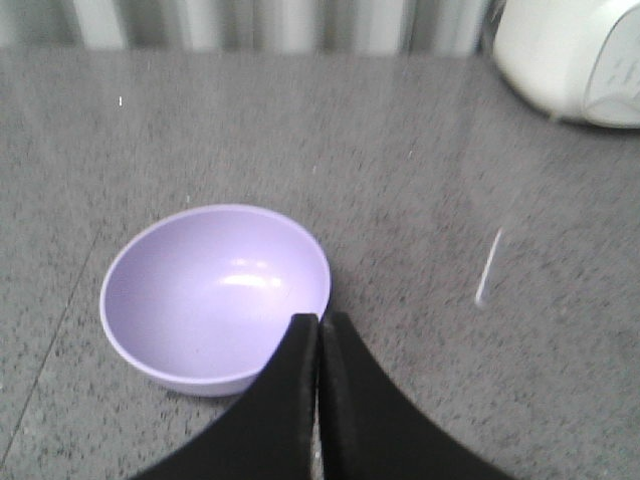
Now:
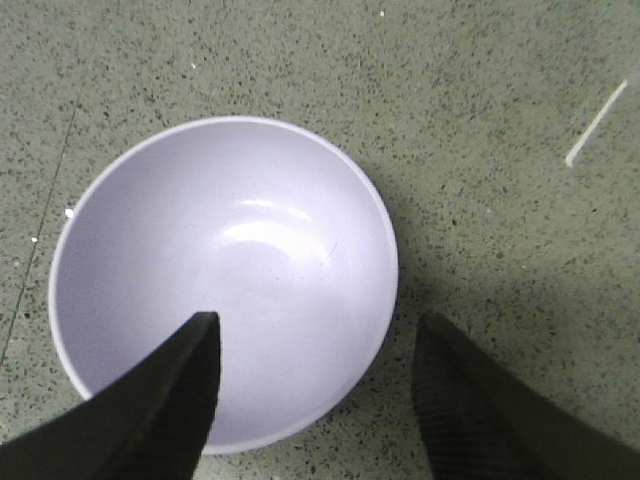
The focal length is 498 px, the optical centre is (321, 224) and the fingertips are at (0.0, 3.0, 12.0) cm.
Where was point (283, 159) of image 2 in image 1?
[256, 232]
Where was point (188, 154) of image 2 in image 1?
[192, 231]
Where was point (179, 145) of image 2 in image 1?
[186, 225]
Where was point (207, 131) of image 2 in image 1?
[206, 216]
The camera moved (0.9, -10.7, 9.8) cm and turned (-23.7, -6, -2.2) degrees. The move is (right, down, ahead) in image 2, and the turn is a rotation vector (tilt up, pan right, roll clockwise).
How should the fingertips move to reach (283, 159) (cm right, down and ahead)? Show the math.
Same point in image 1: (256, 232)
Lens distortion: small
Without the rotation = (256, 232) rotated by (23.7, 6, 2.2) degrees = (310, 14)
Disparity in y = 14 - 159 = -145 px
Pixels from centre = 14 - 224 = -210 px
Depth = (focal length · move down - pixels from centre · move ahead) / disparity = (498 · (-10.7) - (-210) · 9.8) / (-145) = (-5328.6 - (-2058)) / (-145) = -3270.6 / (-145) = 22.6 cm
Right of the camera = (x - centre x) · depth / focal length = (283 - 321) · 22.6 / 498 = -1.7 cm
Down from the camera = (y - centre y) · depth / focal length = (159 - 224) · 22.6 / 498 = -2.9 cm
From the fingertips = (right, down, depth) - fingertips = (-1.7, -2.9, 22.6) - (0.0, 3.0, 12.0) = (-1.7, -5.9, 10.6) cm
Would the fingertips close on that exact spot? no
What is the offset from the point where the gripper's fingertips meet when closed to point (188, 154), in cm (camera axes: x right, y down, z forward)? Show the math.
Same point in image 1: (192, 231)
Lens distortion: small
Without the rotation = (192, 231) rotated by (23.7, 6, 2.2) degrees = (242, 11)
Disparity in y = 11 - 154 = -143 px
Pixels from centre = 11 - 224 = -213 px
Depth = (focal length · move down - pixels from centre · move ahead) / disparity = (498 · (-10.7) - (-213) · 9.8) / (-143) = (-5328.6 - (-2087.4)) / (-143) = -3241.2 / (-143) = 22.7 cm
Right of the camera = (x - centre x) · depth / focal length = (188 - 321) · 22.7 / 498 = -6.1 cm
Down from the camera = (y - centre y) · depth / focal length = (154 - 224) · 22.7 / 498 = -3.2 cm
From the fingertips = (right, down, depth) - fingertips = (-6.1, -3.2, 22.7) - (0.0, 3.0, 12.0) = (-6.1, -6.2, 10.7) cm
Would the fingertips close on that exact spot? no
